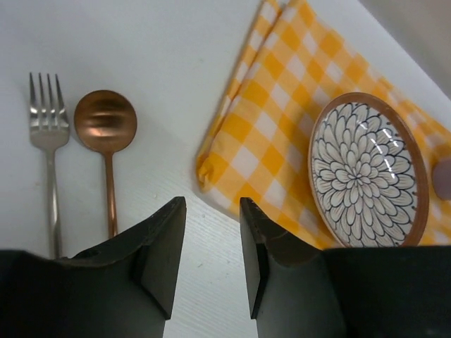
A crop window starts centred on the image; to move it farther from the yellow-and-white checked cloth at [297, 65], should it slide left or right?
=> left
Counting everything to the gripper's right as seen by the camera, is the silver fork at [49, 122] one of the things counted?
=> no
